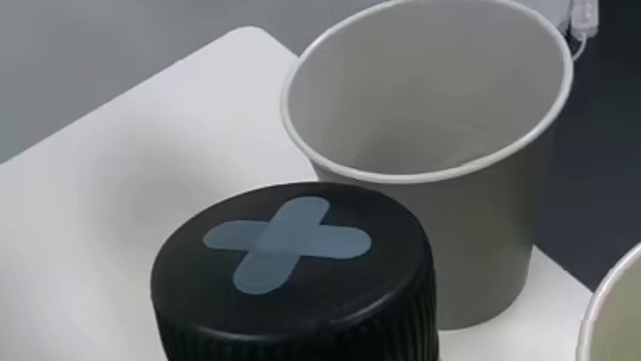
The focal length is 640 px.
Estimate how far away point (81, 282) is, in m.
0.732
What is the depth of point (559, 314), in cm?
58.3
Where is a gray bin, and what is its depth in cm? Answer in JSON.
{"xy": [429, 140], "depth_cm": 62.0}
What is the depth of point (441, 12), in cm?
52.1
